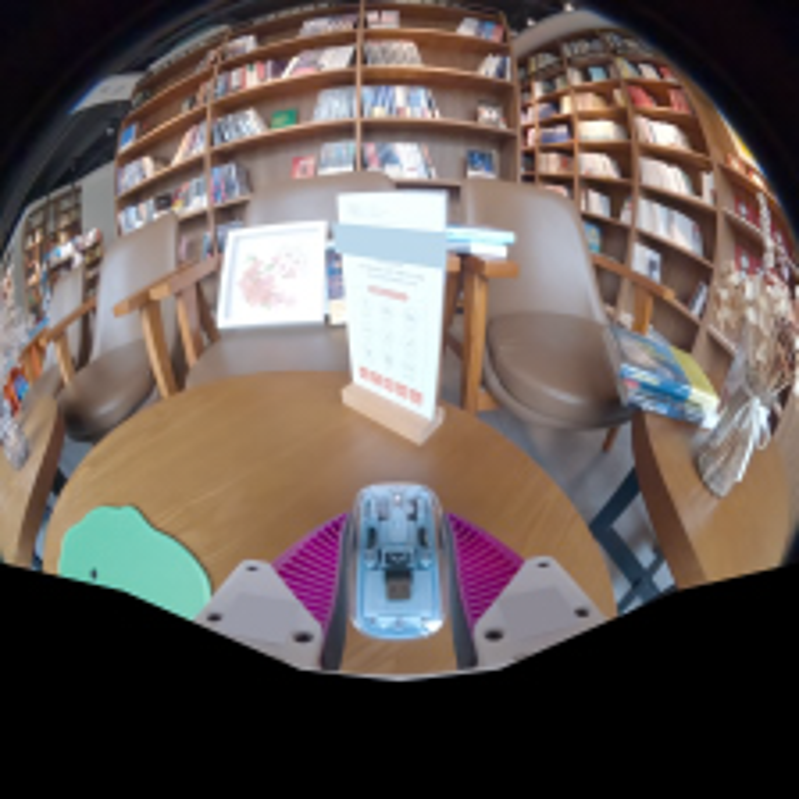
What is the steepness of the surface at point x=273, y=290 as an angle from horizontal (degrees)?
55

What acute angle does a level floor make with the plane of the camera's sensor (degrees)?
52

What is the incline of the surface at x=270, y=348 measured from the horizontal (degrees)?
1

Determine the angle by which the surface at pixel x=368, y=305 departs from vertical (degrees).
1

